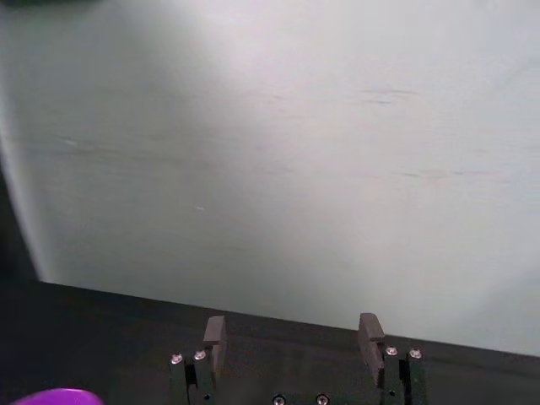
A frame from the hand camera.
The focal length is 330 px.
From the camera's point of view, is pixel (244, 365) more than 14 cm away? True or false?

true

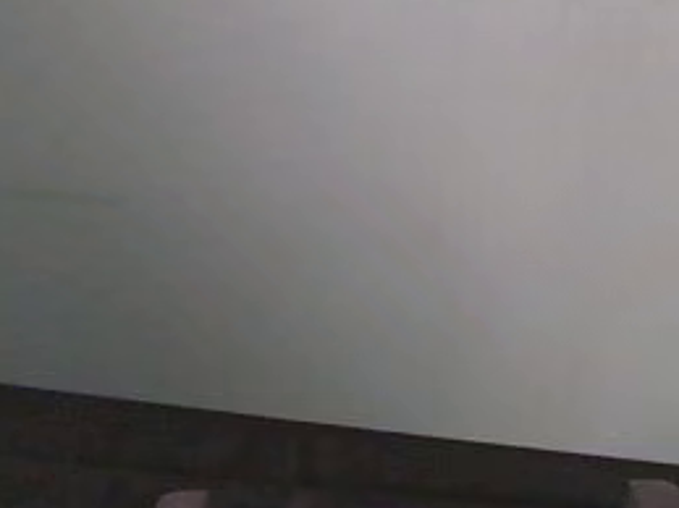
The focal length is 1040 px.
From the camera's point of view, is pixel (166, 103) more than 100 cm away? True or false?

false

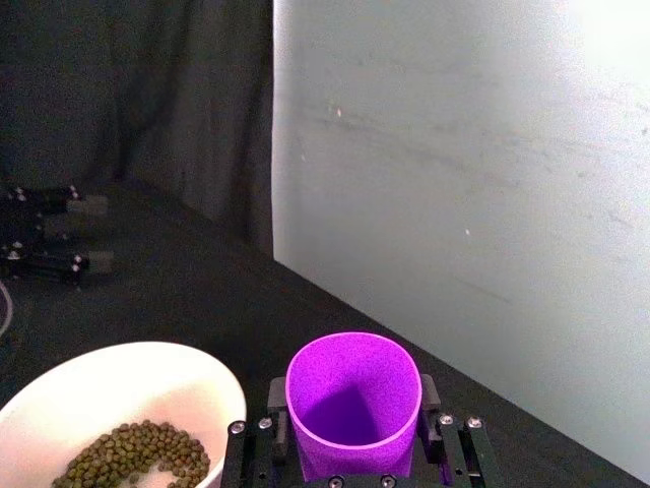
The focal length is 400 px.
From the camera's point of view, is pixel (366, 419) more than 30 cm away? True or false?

false

